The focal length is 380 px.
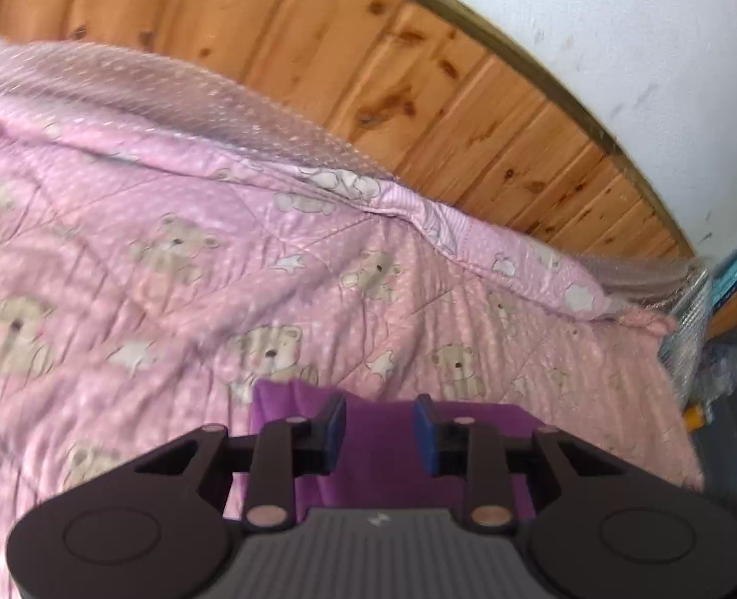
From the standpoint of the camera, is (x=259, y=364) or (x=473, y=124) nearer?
(x=259, y=364)

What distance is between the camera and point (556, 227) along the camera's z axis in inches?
19.49

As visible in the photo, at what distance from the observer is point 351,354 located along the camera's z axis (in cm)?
27.4

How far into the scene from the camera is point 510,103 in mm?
335

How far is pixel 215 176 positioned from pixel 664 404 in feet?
2.544

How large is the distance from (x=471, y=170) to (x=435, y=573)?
0.417m

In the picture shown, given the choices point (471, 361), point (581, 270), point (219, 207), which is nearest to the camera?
point (219, 207)

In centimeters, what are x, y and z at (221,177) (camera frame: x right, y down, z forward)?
(-12.7, -10.7, 29.9)

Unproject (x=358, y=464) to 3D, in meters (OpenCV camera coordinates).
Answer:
(-0.005, 0.074, 0.160)

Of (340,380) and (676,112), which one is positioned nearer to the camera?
(340,380)

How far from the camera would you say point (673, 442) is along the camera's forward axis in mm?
464

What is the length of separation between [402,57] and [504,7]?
112 millimetres

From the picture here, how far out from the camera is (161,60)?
22.5 cm

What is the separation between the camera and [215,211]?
28.9 centimetres

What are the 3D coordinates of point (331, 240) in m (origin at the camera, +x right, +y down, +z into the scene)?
(-0.033, -0.053, 0.338)

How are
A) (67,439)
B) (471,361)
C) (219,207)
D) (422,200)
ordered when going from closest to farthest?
(67,439) → (219,207) → (471,361) → (422,200)

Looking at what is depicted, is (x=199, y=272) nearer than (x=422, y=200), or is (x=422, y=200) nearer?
(x=199, y=272)

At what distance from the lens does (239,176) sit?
1.006 ft

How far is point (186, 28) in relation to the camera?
0.745 feet

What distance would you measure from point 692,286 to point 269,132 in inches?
35.28

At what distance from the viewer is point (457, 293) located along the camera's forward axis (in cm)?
38.8

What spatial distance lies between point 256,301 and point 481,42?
30.0 centimetres

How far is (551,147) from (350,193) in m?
0.244
